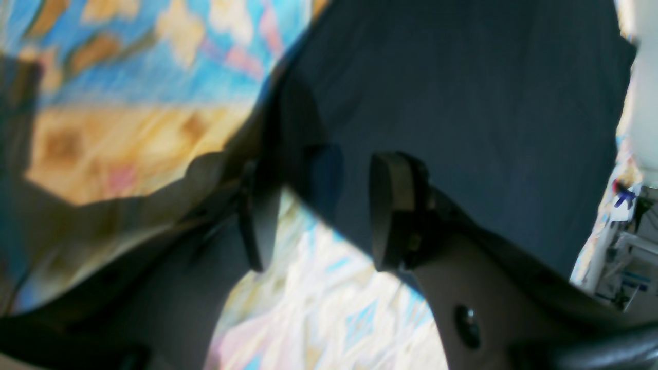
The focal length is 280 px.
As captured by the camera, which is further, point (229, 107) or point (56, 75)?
point (229, 107)

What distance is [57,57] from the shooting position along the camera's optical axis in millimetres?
69

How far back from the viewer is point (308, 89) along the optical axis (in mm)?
103

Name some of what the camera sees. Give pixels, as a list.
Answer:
- shirt [462,103]

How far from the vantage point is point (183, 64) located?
8.5cm

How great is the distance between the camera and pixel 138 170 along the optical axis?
0.083m

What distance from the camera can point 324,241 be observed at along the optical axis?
134 mm

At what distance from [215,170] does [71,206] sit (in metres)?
0.040

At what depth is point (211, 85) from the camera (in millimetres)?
91

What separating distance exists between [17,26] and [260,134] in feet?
0.213

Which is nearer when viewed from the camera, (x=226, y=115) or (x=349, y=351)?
(x=226, y=115)

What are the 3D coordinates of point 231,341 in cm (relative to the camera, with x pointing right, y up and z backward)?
(-4.3, -6.5, -11.7)

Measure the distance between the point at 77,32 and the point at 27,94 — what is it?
2.0cm

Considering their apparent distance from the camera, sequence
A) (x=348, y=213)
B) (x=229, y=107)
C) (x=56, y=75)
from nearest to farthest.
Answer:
(x=56, y=75)
(x=229, y=107)
(x=348, y=213)

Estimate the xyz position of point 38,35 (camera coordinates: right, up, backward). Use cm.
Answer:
(-7.2, 3.7, -6.6)

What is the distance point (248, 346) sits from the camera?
0.401 feet

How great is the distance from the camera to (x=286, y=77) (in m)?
0.104
